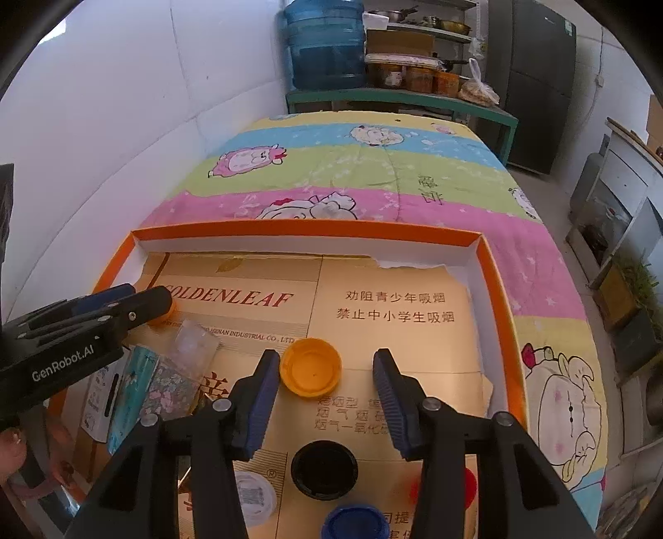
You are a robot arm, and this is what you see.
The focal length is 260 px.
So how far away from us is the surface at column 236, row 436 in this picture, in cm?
6.5 cm
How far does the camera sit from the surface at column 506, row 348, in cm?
11.1 cm
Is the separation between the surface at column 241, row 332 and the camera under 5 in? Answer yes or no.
no
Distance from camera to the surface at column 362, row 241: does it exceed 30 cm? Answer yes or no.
no
